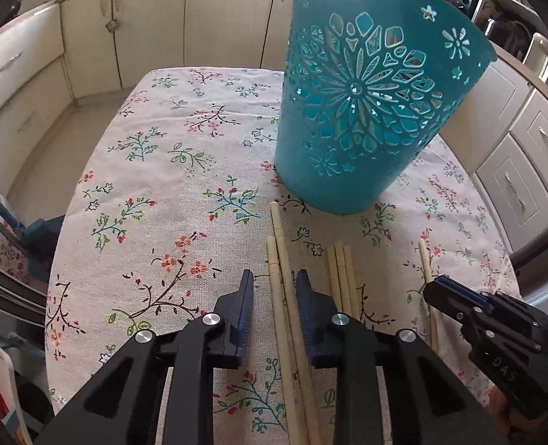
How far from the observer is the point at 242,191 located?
0.541ft

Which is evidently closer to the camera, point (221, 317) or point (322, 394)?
point (221, 317)

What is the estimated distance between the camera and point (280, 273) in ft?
0.453

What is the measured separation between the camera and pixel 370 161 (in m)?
0.117

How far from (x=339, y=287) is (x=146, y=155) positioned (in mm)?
187

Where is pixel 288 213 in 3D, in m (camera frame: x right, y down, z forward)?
(0.010, -0.007, 0.163)

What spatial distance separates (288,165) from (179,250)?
96mm

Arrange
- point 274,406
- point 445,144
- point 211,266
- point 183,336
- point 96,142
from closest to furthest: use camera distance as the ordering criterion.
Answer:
1. point 183,336
2. point 274,406
3. point 211,266
4. point 445,144
5. point 96,142

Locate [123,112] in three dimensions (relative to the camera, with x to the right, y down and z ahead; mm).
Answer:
(-171, -125, 188)

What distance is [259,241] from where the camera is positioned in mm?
147

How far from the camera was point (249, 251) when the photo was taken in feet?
0.465

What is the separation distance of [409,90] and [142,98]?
269 mm

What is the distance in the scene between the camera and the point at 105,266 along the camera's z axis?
0.371 feet

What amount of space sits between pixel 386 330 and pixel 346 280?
0.047 metres

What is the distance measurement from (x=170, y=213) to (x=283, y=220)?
80 mm

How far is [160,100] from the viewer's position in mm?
208

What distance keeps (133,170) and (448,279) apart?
0.268 m

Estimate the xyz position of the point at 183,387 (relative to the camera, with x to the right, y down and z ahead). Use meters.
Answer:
(-0.024, 0.044, 0.044)

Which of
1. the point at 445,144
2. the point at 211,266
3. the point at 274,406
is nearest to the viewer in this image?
the point at 274,406

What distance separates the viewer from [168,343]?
6.6 centimetres

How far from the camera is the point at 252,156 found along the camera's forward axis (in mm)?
186

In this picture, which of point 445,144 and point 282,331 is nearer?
point 282,331

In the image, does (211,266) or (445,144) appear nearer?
(211,266)
